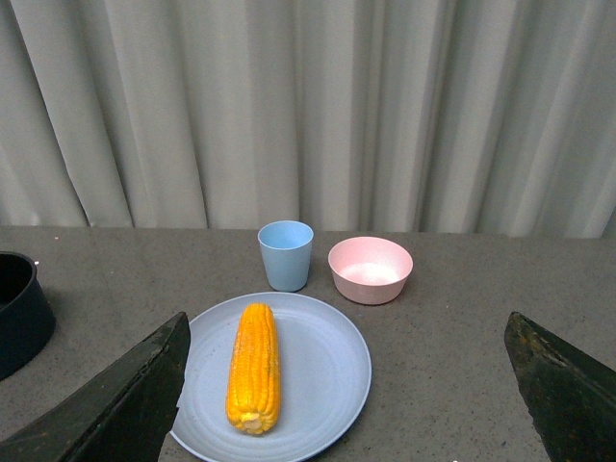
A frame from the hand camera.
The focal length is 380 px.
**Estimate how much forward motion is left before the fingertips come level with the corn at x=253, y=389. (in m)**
0.160 meters.

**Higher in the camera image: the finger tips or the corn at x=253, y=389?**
The finger tips.

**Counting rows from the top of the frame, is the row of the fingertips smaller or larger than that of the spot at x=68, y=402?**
Smaller.

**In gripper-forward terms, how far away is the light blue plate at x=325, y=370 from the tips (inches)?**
8.6 inches.

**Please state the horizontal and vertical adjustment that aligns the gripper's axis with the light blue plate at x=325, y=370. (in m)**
Right 0.011 meters, down 0.274 meters.

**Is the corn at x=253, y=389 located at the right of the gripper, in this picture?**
No.

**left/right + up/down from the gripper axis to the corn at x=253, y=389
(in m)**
Left 0.059 meters, down 0.231 meters.

